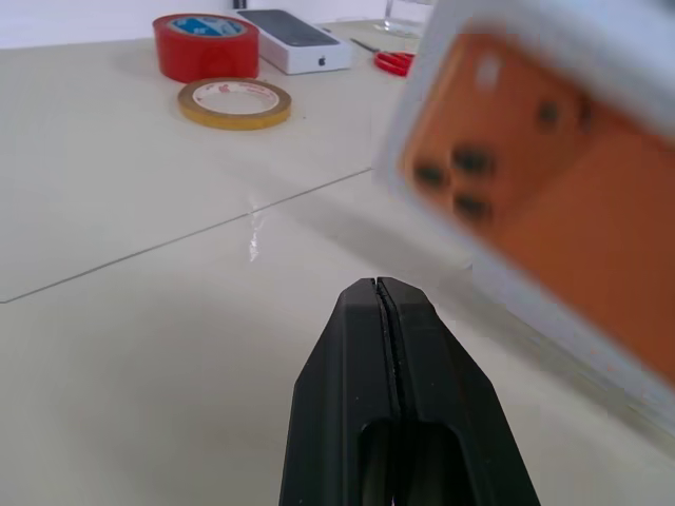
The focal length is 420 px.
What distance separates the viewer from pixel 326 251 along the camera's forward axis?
258mm

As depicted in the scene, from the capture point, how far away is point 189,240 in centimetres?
25.4

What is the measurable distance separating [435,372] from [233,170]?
286 millimetres

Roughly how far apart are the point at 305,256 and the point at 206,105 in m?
0.229

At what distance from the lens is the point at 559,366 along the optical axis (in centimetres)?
20.8

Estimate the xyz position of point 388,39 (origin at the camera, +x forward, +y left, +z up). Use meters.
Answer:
(0.681, -0.083, 0.355)

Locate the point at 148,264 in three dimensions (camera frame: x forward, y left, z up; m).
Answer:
(0.236, 0.108, -0.005)

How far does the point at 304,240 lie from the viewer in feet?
0.866

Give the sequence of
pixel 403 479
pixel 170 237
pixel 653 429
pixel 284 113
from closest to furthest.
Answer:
pixel 403 479 < pixel 653 429 < pixel 170 237 < pixel 284 113

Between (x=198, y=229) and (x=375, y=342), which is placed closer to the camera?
(x=375, y=342)

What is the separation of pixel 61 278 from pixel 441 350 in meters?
0.227

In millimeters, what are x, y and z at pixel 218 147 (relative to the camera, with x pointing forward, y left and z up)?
(344, 99, 90)

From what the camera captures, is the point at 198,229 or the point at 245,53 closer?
the point at 198,229

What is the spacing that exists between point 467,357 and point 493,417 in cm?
1.1

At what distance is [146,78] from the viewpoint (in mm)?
440

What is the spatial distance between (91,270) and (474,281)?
0.218 m

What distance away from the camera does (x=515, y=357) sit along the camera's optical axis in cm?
21.0

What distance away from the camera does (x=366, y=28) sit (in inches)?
28.35

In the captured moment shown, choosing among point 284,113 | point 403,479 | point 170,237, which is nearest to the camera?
point 403,479

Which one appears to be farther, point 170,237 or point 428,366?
point 170,237

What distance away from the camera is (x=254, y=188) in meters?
0.304

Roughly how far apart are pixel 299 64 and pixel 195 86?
5.30 inches

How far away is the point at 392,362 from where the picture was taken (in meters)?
0.066
